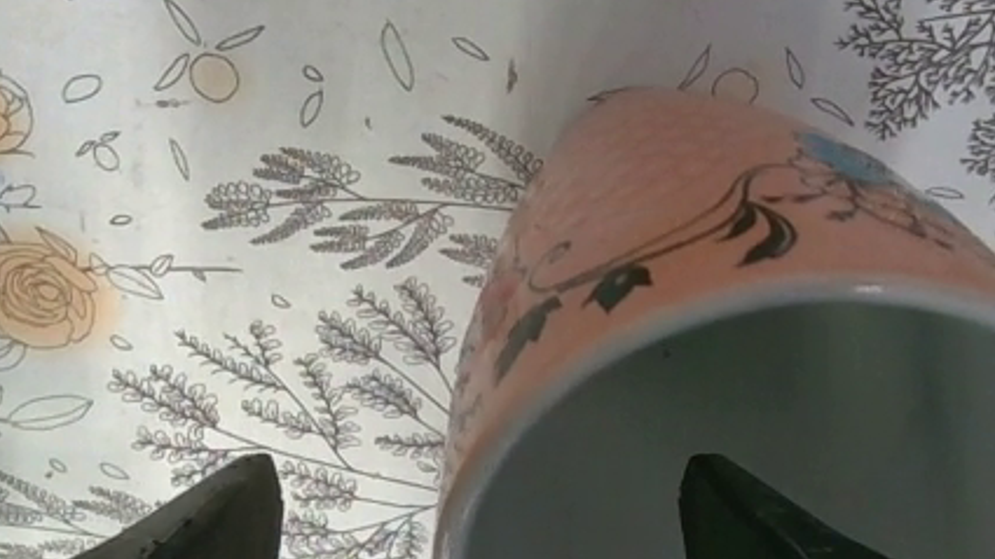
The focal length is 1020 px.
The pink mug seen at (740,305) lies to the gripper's right.
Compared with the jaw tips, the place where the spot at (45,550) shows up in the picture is lower.
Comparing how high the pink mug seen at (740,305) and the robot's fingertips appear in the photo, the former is higher.
